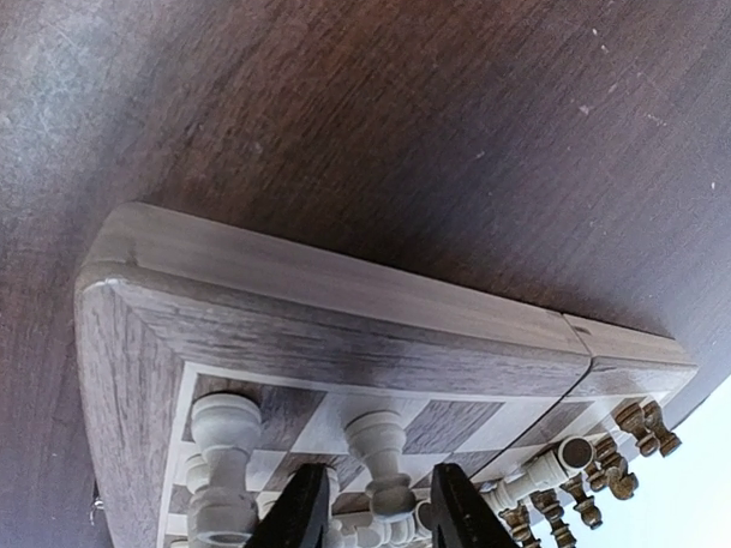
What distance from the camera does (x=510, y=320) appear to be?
0.112 metres

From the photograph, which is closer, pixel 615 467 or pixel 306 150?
pixel 306 150

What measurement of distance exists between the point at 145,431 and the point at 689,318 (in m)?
0.267

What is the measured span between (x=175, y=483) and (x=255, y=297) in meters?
0.082

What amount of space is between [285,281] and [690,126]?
135 mm

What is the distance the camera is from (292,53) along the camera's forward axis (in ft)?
0.220

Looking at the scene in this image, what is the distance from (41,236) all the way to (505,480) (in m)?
0.201

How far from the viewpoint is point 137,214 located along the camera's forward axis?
0.244 ft

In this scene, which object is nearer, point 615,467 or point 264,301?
point 264,301

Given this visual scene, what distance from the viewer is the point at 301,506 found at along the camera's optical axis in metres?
0.073

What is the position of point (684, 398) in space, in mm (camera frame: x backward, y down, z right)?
(-311, 128, 322)

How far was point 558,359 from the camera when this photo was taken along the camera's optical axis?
11.1 centimetres

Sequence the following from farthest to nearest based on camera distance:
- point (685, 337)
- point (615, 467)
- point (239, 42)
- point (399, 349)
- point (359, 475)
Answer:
point (685, 337) → point (615, 467) → point (359, 475) → point (399, 349) → point (239, 42)

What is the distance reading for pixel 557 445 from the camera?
16.4 cm

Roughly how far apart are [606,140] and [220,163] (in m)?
0.100

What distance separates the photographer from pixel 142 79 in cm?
6.2

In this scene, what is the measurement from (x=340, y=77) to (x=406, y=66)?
0.013 m

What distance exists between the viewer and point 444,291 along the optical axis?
0.108m

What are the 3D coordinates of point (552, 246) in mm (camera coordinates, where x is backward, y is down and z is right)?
(-117, -8, 58)

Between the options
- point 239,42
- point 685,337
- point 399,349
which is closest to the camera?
point 239,42

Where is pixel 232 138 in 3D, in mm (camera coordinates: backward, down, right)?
(-75, -27, -27)

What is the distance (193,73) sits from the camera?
65 millimetres
